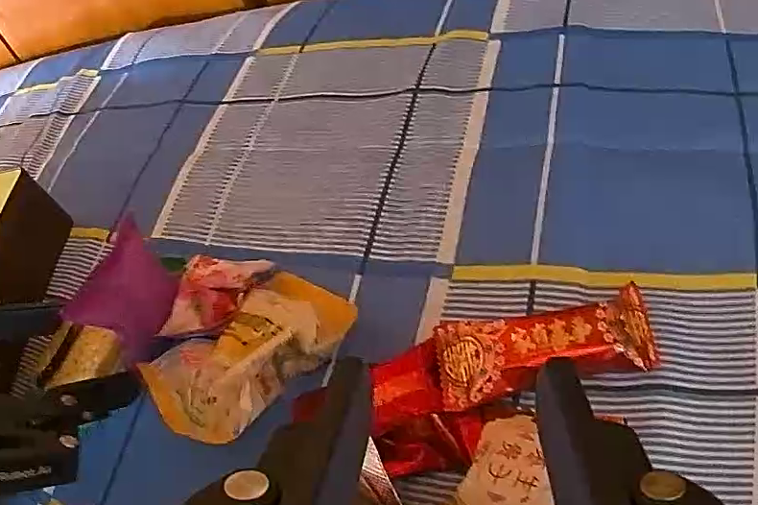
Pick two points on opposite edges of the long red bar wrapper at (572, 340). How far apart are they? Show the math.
True span: about 8.0 cm
Edge pixels: (437, 369), (648, 324)
Apparent span = sqrt((648 - 437)^2 + (369 - 324)^2) = 216 px
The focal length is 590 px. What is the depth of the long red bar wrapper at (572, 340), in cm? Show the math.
Depth = focal length * true span / apparent span = 590 * 8.0 / 216 = 21.9 cm
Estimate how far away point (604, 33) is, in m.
0.319
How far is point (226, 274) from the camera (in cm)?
25.2
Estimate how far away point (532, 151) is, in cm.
28.1
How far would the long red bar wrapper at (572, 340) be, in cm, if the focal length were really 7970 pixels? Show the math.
Depth = focal length * true span / apparent span = 7970 * 8.0 / 216 = 295.2 cm
